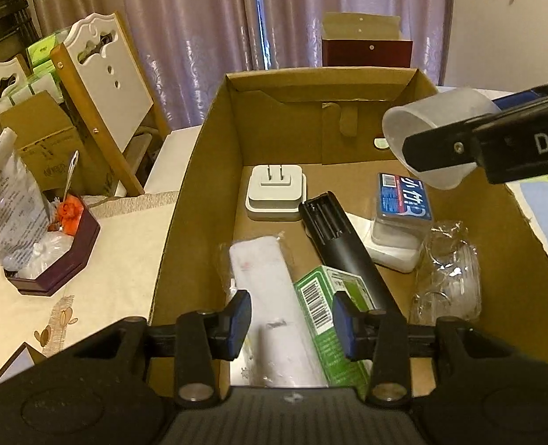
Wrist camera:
From the viewpoint, point (263, 275) is farther than point (374, 384) by approximately 6.5 in.
From the viewpoint, point (22, 180) is farther than point (335, 287) by approximately 17.4 in.
From the viewpoint, point (41, 263) is farther than point (205, 316) by approximately 20.5 in.
The distance between the lens and point (284, 409) is 2.2 in.
The distance separating point (335, 287) and point (22, 180) is roughly 32.7 in.
distance from point (41, 263) to point (263, 275) is roughly 26.5 in
